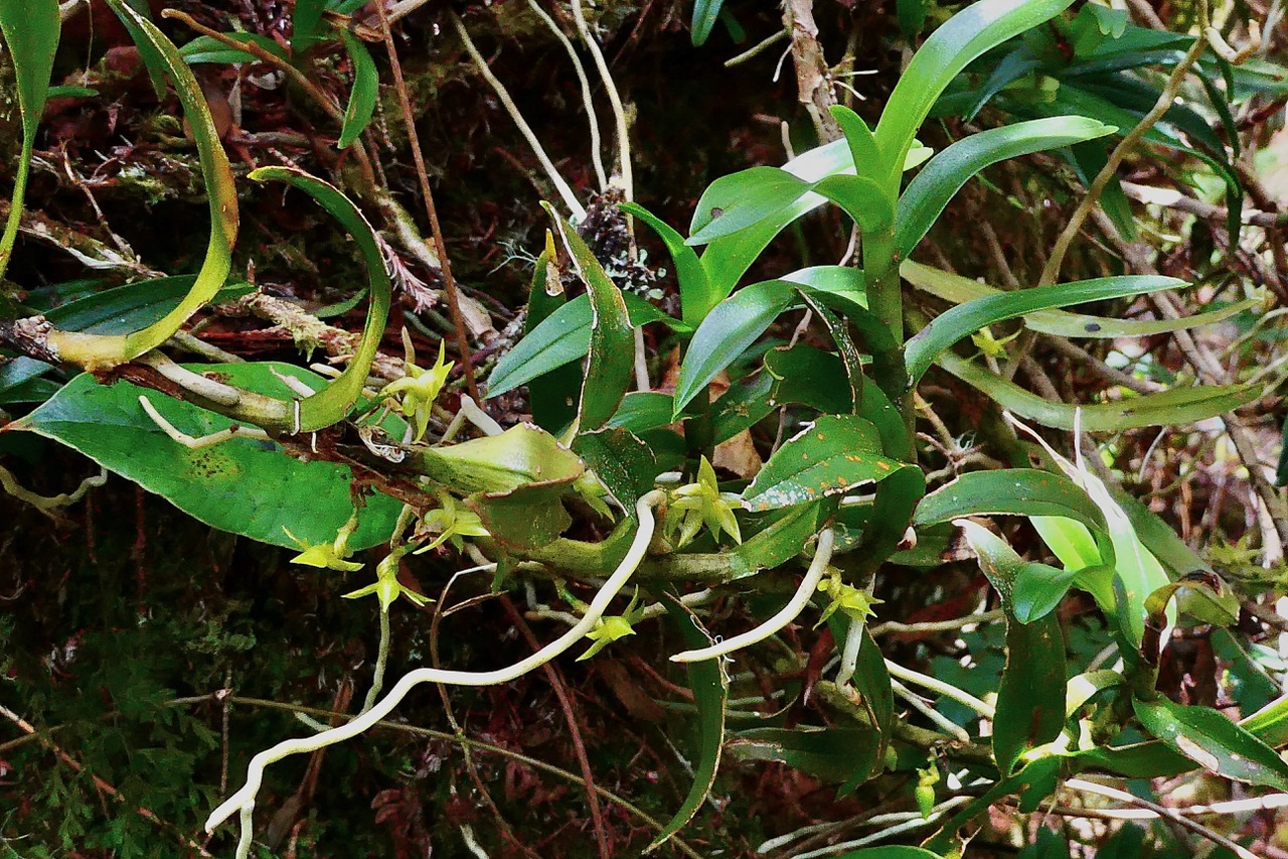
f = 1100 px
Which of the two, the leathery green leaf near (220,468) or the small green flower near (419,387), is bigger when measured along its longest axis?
leathery green leaf

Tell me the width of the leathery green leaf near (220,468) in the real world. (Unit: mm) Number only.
37

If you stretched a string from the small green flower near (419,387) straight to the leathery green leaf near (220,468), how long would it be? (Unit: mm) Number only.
62

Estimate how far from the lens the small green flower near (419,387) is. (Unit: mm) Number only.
225

